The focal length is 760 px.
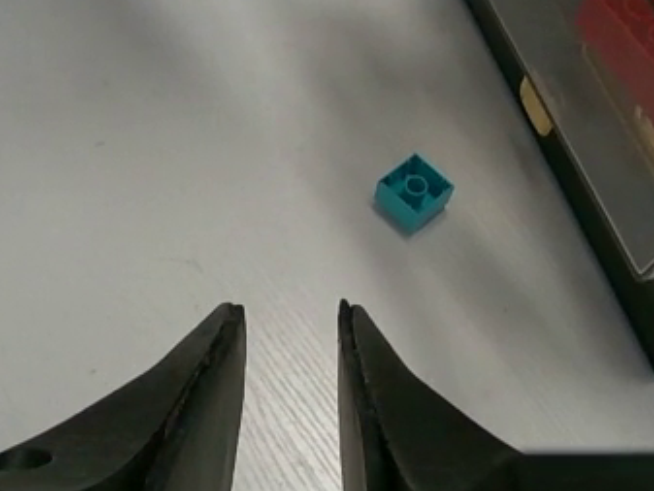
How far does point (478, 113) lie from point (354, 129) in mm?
83

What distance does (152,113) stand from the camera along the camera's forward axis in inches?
18.58

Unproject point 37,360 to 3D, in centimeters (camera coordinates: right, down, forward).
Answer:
(-14.8, 5.9, 38.9)

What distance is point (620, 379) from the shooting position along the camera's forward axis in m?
0.409

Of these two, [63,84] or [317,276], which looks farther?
[63,84]

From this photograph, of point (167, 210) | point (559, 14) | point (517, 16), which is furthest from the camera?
point (167, 210)

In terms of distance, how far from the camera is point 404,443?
82 mm

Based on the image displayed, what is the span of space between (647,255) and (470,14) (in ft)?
1.087

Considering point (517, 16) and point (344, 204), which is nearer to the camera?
point (517, 16)

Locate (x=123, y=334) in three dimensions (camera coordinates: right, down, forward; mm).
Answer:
(-107, 47, 400)

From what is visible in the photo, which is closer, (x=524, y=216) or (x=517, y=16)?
(x=517, y=16)

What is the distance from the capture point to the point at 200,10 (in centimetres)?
51.8

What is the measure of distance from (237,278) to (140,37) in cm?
19.1

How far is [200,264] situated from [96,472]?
357 millimetres

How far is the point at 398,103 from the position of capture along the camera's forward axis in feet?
1.611

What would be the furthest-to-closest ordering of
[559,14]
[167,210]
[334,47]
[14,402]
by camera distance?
[334,47]
[167,210]
[14,402]
[559,14]

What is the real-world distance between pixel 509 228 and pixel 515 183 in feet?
0.109

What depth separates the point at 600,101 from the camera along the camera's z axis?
0.262 metres

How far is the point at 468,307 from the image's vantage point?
424 mm

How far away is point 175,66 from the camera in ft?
1.614

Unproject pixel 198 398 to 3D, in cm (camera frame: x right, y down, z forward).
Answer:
(-1.7, 2.0, 9.8)

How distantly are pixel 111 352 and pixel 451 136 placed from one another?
24.4 centimetres

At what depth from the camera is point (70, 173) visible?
1.461 ft
